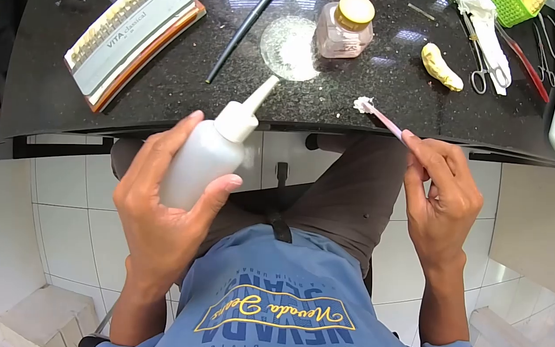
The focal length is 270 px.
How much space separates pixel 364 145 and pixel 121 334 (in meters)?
0.57

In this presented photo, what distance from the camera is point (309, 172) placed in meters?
1.03

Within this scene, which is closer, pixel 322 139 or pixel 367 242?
pixel 367 242

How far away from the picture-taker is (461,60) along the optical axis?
0.25 m

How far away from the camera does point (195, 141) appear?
0.19 metres

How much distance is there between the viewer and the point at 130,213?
0.17m

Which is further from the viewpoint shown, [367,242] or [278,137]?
[278,137]

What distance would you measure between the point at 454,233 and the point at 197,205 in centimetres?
22.4

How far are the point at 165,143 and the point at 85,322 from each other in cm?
130.2

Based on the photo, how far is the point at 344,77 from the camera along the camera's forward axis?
0.821 ft

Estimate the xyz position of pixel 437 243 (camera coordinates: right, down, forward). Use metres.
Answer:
(0.150, 0.064, 0.216)

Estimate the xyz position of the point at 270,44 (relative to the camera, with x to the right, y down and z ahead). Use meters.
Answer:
(-0.008, -0.128, 0.246)

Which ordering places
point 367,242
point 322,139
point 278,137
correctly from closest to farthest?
point 367,242 < point 322,139 < point 278,137

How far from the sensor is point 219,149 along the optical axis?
19.5cm

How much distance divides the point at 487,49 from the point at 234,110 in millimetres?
328

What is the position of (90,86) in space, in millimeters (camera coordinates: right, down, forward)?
(-188, -90, 216)

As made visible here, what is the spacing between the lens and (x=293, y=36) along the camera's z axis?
24.5 cm

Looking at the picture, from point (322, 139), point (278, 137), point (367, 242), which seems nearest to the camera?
point (367, 242)

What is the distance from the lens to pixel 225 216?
0.62m

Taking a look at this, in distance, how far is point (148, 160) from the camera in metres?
0.18

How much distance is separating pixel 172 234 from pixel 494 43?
0.43 meters

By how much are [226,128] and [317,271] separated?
25.4cm
